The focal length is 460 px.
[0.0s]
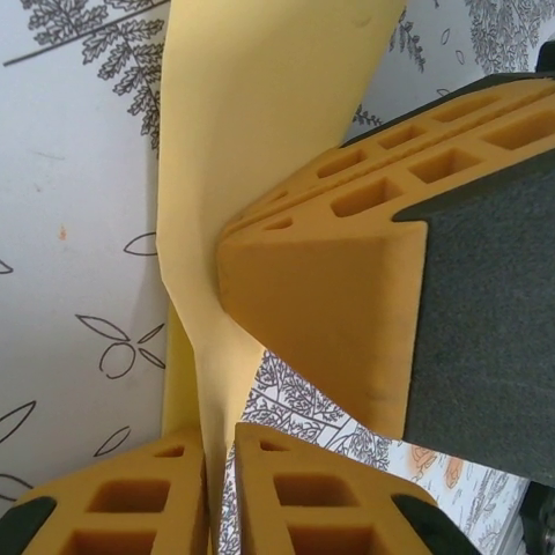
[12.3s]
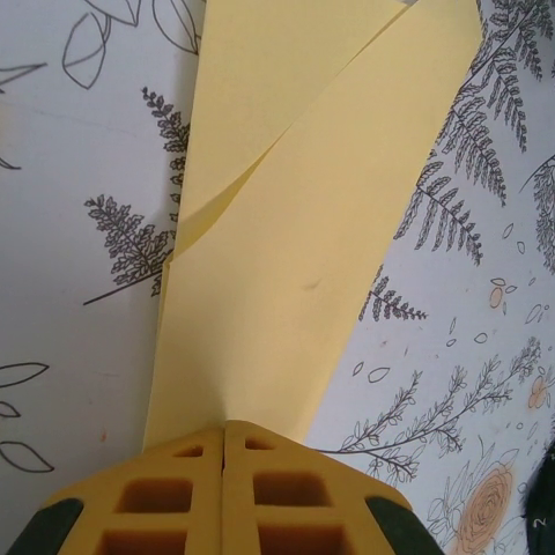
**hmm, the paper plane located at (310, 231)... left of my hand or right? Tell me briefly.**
The answer is right.

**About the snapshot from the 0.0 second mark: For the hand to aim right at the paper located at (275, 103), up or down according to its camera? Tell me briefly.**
The gripper should go up.

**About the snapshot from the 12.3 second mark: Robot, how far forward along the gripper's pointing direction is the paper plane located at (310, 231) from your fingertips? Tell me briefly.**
0.7 inches from the fingertips.

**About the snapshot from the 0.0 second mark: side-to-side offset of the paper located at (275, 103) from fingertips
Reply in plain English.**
0.4 inches right to line up with the paper located at (275, 103).

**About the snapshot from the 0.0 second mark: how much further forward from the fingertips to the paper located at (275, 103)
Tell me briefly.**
Roughly 1.1 inches ahead of the tips.

